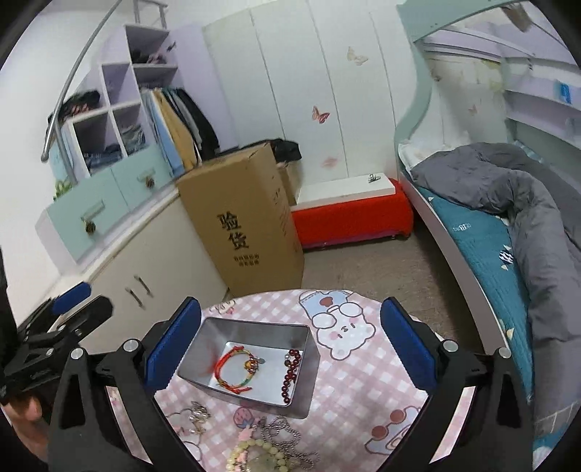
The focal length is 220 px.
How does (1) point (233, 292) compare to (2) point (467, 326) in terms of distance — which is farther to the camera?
(1) point (233, 292)

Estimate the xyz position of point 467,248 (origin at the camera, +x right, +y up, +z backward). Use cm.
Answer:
(66.9, -4.4, -64.8)

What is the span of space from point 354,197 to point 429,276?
2.182 ft

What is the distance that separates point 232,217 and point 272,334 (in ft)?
2.847

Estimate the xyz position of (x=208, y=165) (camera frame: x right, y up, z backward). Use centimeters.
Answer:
(-42.6, 37.9, -109.2)

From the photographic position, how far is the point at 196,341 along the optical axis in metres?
0.243

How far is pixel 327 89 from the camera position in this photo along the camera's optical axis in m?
1.244

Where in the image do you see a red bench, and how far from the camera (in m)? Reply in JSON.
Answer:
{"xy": [349, 214], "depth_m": 1.347}

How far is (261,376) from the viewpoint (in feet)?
0.807

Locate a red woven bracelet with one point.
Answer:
(232, 369)

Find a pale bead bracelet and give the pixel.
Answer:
(254, 454)

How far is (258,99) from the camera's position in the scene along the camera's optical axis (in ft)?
4.398

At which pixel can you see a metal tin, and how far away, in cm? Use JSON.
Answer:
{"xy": [251, 325], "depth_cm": 25.1}

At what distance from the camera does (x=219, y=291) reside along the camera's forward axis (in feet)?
4.250

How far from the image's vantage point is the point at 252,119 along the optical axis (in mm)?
1425

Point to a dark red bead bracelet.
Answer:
(291,370)

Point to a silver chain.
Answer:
[287,439]

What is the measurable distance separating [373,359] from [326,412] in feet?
0.276

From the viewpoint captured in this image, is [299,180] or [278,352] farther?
[299,180]

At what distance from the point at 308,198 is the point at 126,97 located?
1.325 m

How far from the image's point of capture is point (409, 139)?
1312mm

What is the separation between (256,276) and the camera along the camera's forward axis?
125.6 cm

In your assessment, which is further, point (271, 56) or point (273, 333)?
point (271, 56)
